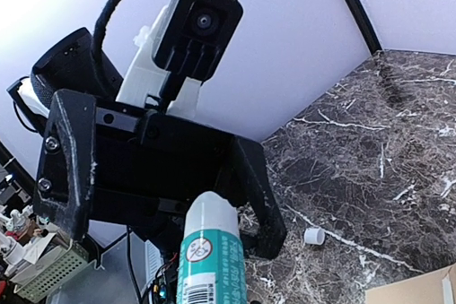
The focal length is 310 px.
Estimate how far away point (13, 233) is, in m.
1.141
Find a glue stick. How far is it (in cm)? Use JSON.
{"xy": [211, 294], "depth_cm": 8.4}
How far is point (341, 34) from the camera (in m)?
0.788
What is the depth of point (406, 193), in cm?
37.7
